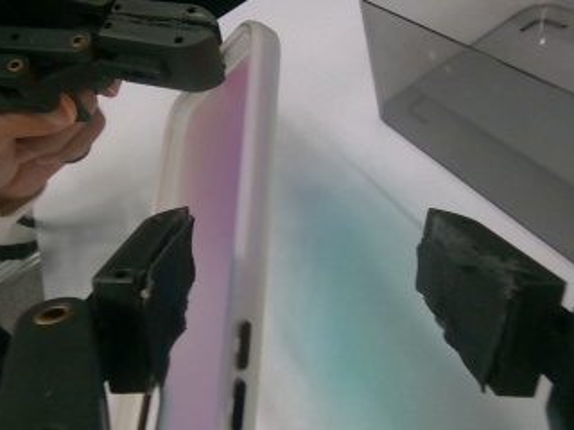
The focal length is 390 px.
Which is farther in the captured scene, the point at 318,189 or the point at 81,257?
the point at 81,257

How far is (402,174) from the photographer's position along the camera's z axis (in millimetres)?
267

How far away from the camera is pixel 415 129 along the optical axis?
0.260 meters

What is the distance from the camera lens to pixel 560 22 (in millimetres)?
298

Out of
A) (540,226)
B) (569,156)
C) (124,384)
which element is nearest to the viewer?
(124,384)

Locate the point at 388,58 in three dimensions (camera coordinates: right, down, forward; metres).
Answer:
(0.060, -0.093, 0.234)

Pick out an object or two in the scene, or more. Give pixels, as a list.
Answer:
- phone case (214, 223)

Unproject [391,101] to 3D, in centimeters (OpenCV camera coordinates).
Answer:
(7.0, -7.6, 26.4)

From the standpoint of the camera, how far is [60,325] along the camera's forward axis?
0.064 m

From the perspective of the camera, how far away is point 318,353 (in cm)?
21.8

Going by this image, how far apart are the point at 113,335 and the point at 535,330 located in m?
0.076

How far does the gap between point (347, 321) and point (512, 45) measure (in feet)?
0.801

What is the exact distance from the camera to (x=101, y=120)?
21.5 cm

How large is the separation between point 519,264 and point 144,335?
0.071 m

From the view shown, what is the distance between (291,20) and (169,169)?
316mm

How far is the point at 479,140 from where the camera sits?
20.8 cm

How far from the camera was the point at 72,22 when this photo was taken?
145mm

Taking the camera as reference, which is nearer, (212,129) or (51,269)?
(212,129)
